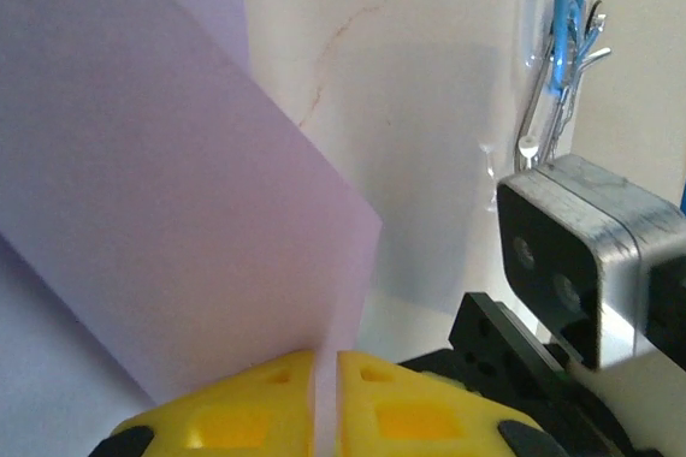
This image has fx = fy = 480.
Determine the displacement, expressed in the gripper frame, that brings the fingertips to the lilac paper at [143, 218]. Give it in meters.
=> left by 0.031 metres; up by 0.034 metres; forward by 0.002 metres
